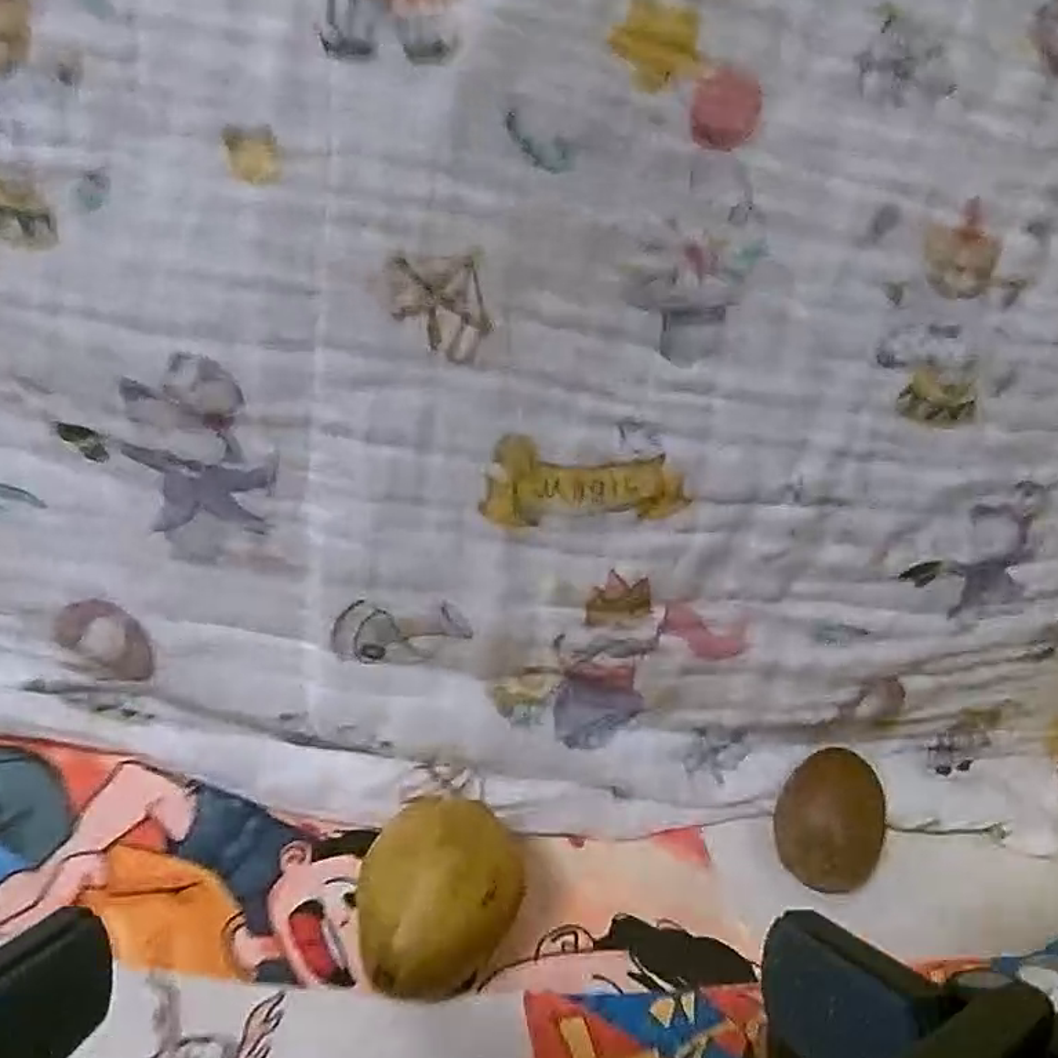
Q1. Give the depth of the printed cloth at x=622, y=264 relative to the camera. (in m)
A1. In camera coordinates, the printed cloth at x=622, y=264 has a depth of 0.286 metres.

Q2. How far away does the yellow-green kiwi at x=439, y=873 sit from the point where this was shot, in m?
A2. The yellow-green kiwi at x=439, y=873 sits 0.325 metres from the camera.

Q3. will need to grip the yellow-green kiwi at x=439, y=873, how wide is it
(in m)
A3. For the yellow-green kiwi at x=439, y=873, the width is 0.055 metres.

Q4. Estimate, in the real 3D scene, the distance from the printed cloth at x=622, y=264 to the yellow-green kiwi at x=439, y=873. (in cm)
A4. The Euclidean distance from the printed cloth at x=622, y=264 to the yellow-green kiwi at x=439, y=873 measures 19.9 centimetres.

